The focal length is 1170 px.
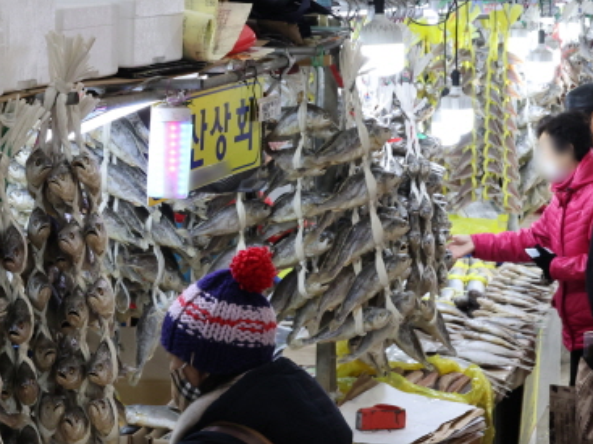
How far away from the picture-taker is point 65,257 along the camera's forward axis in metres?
2.52

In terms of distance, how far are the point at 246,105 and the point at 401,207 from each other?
0.98m

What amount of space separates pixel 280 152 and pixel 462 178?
405 cm

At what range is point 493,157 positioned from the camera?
26.3 feet

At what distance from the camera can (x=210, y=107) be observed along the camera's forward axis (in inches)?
144

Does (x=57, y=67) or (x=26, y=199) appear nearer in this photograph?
(x=57, y=67)

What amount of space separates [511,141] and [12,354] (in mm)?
6123

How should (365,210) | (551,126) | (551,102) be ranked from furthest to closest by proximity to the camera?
(551,102), (551,126), (365,210)

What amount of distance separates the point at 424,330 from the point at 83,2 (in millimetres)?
2545

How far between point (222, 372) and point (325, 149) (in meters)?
1.80

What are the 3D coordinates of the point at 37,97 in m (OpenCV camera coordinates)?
(-0.55, -0.26, 2.51)

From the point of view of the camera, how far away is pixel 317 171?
4.28m

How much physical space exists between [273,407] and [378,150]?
6.98 feet

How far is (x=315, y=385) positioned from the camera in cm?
267

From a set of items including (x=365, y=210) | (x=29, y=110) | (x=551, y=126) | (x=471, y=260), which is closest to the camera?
(x=29, y=110)

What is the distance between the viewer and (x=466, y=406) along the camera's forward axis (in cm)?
490

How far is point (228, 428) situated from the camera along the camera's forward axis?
2.54m

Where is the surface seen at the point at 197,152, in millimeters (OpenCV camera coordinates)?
(-304, -215, 3624)

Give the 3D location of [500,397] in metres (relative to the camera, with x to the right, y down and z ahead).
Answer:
(0.95, 0.82, 5.39)

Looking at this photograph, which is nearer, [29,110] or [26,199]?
[29,110]

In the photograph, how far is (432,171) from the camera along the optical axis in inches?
197

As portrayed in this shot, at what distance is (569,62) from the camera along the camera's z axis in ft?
38.8

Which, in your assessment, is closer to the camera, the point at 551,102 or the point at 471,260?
the point at 471,260
